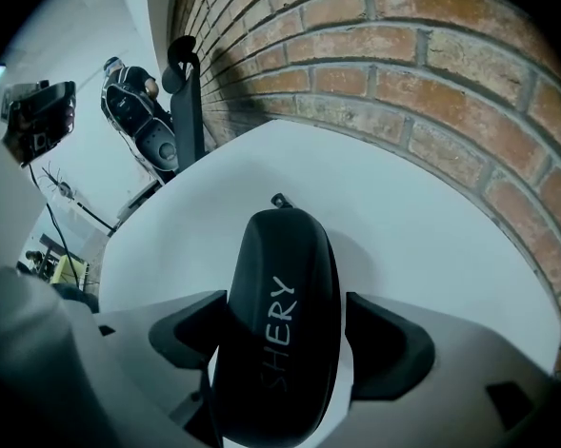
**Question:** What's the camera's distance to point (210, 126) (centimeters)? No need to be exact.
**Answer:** Around 111 centimeters

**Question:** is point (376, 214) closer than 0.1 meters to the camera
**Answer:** Nope

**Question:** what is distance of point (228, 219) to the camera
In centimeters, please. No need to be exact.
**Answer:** Around 18 centimeters

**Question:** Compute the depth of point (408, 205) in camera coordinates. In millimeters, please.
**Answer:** Around 134 millimeters

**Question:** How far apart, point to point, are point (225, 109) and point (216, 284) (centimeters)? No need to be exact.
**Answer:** Around 84 centimeters

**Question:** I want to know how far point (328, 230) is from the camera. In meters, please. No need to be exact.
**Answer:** Around 0.14 meters

